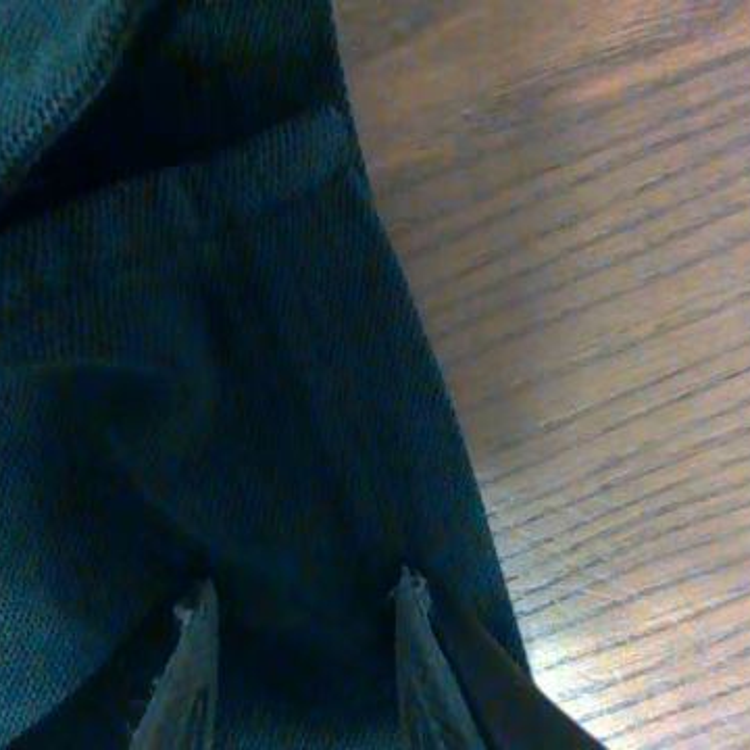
* **distance, fingertips to the garment @ (44, 388):** 48 millimetres
